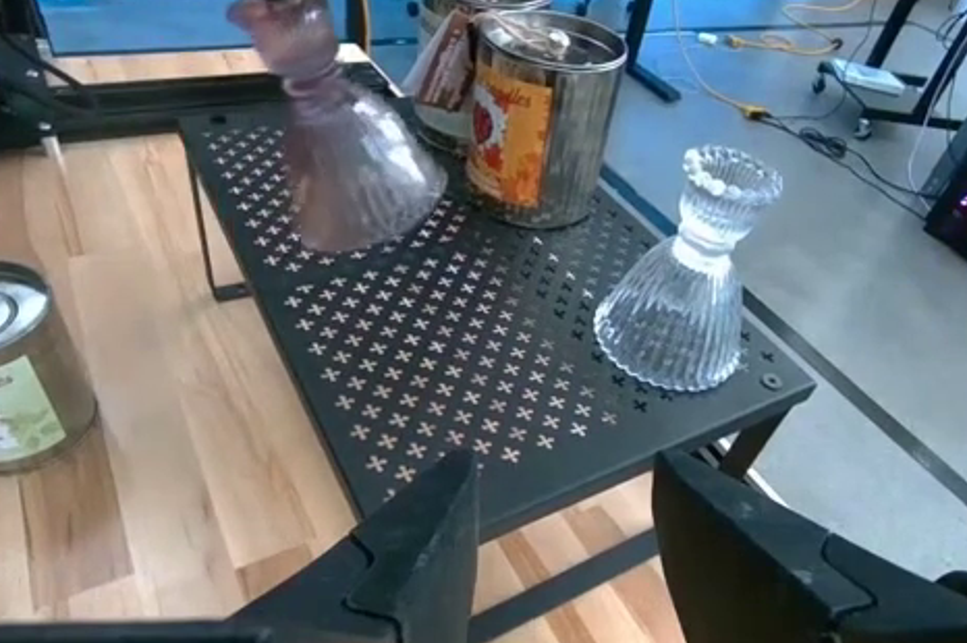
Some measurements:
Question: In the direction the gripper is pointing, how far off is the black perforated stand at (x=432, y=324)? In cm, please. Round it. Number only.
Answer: 19

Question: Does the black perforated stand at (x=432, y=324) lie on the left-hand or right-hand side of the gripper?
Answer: left

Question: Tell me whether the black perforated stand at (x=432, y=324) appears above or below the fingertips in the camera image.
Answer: above

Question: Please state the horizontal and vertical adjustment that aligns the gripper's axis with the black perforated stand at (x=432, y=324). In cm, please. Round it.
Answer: left 5; down 4

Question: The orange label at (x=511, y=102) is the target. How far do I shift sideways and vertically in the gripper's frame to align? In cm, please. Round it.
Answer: left 1; up 6

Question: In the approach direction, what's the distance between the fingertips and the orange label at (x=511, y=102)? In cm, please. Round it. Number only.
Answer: 25

